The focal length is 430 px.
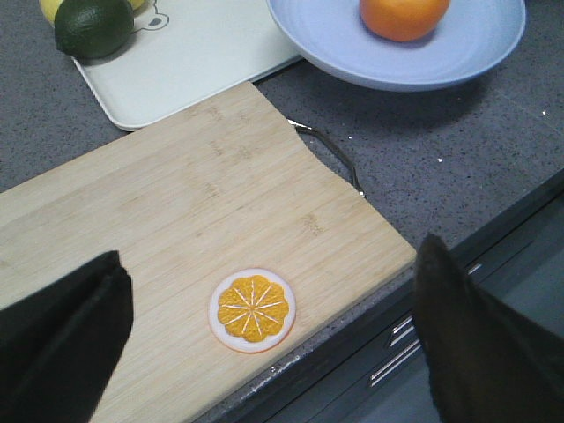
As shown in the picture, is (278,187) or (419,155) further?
(419,155)

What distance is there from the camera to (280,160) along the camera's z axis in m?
0.367

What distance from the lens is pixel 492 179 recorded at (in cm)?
36.3

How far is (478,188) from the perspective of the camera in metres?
0.358

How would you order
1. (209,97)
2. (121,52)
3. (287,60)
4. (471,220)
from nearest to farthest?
1. (471,220)
2. (209,97)
3. (287,60)
4. (121,52)

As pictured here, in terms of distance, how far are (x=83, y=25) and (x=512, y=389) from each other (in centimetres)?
48.0

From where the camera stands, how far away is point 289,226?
1.077 ft

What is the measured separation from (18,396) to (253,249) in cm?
25.4

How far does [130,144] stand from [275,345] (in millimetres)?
219

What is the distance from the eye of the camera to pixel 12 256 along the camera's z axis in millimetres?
324

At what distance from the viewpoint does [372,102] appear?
0.425m

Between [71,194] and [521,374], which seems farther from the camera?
[71,194]

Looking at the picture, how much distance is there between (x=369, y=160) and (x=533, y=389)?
323mm

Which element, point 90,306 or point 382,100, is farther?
point 382,100

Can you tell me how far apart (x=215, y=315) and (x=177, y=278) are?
42mm

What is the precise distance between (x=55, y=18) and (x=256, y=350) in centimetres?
39.1

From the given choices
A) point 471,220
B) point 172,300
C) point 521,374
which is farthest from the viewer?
point 471,220

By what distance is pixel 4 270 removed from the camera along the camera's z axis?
31.7cm

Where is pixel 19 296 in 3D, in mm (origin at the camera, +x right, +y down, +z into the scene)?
(-180, 72, 299)

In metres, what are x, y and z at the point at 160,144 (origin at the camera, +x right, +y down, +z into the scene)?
(-0.108, -0.042, 0.384)

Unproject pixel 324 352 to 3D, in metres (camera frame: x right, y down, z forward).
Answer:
(0.031, 0.116, 0.315)

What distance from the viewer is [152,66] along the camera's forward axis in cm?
47.0

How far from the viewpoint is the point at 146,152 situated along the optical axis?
0.378 m
